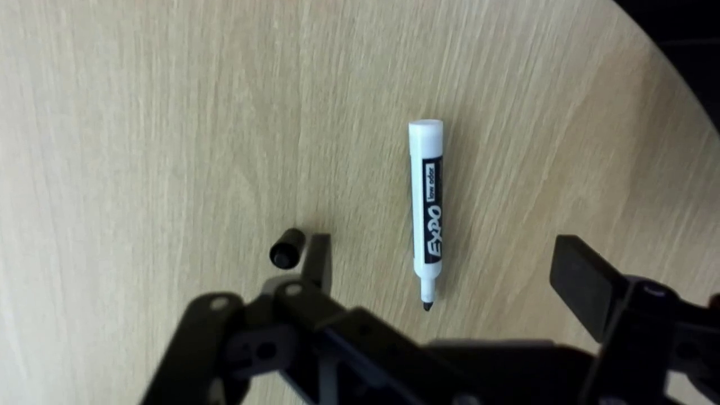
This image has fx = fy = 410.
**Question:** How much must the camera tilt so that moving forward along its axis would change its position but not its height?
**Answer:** 69°

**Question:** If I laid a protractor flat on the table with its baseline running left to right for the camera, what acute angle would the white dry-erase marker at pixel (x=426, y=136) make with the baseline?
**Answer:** 86°

